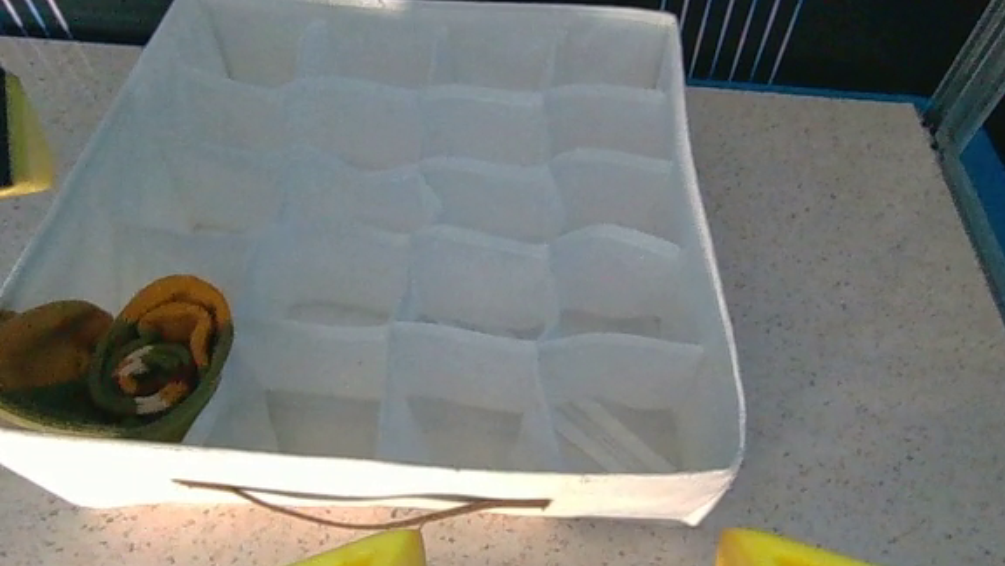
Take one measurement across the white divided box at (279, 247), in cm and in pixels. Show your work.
True span ≈ 32.2 cm
Edges: (33, 241), (714, 260)
Span in the image = sqrt((714 - 33)^2 + (260 - 241)^2) = 681 px
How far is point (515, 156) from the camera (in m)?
0.410
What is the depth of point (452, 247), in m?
0.360
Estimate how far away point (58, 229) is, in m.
0.325
